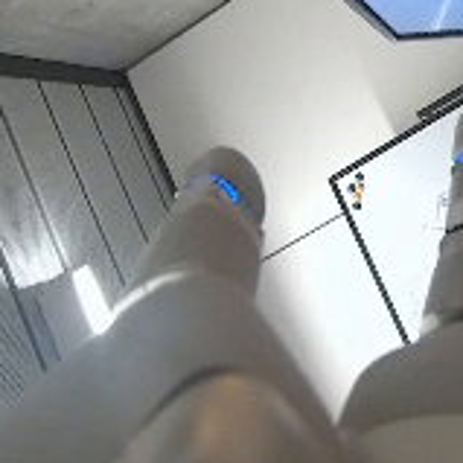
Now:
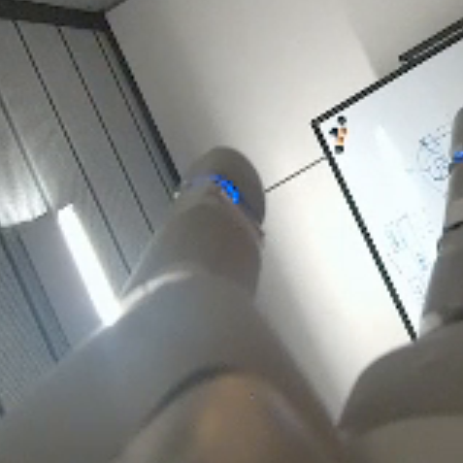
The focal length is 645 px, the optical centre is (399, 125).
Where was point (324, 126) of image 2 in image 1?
[342, 183]
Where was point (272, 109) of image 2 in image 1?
[289, 166]
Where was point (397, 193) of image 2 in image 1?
[415, 250]
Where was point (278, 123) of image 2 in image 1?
[295, 180]
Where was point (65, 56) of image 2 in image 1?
[86, 114]
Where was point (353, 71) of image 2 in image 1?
[371, 128]
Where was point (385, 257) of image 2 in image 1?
[404, 318]
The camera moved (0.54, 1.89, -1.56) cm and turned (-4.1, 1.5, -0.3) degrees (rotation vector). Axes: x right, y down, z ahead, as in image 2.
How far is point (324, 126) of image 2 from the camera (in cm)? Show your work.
Match in image 1: (342, 183)
Lens distortion: small, but non-square pixels can throw off triangulation
Depth by eye ≈ 211.8 cm
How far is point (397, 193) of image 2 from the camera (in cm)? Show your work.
Match in image 1: (415, 250)
Lens distortion: small, but non-square pixels can throw off triangulation
Depth by eye ≈ 207.9 cm
